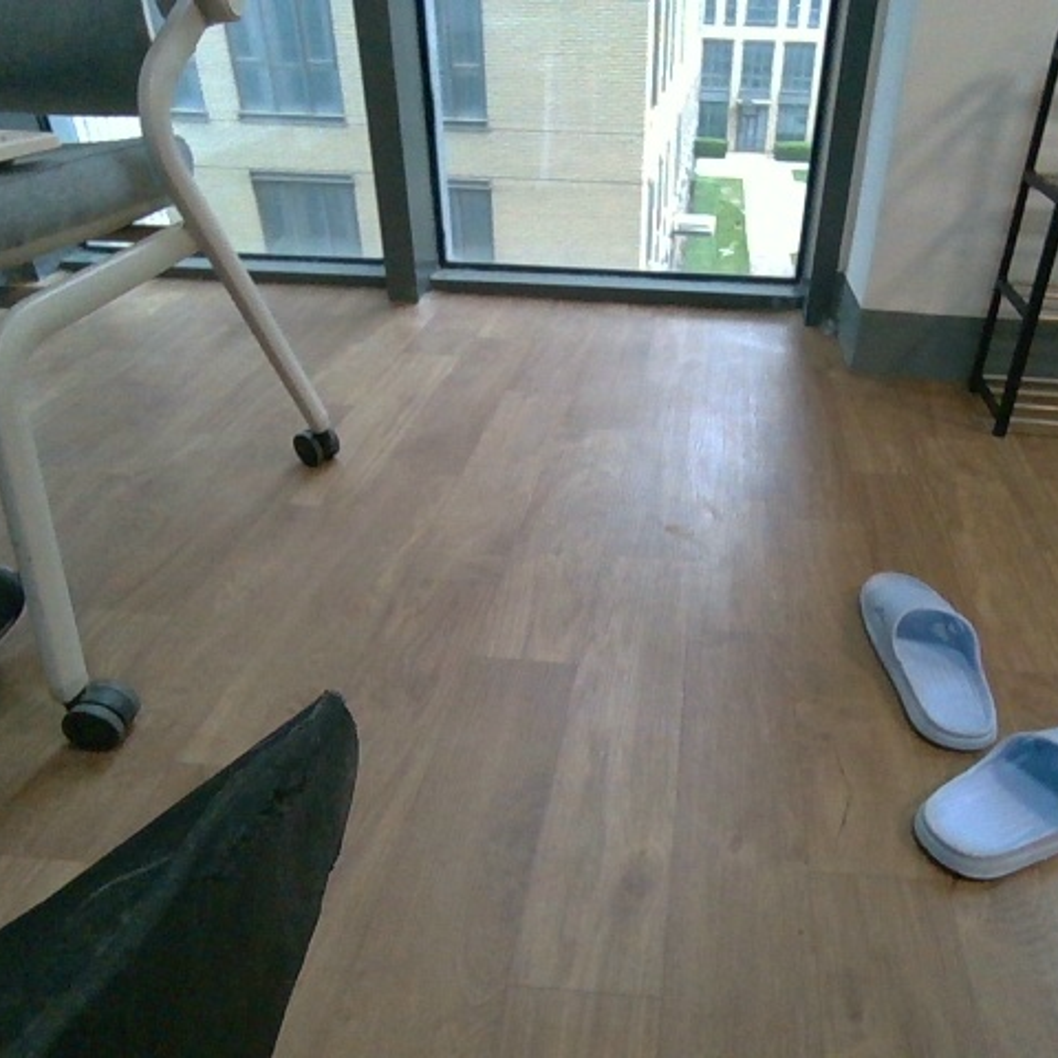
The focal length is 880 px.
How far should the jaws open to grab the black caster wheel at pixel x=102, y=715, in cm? About 5.0 cm.
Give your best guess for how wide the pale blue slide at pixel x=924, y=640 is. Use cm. 8.9 cm
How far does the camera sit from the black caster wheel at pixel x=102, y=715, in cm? About 73.1 cm.
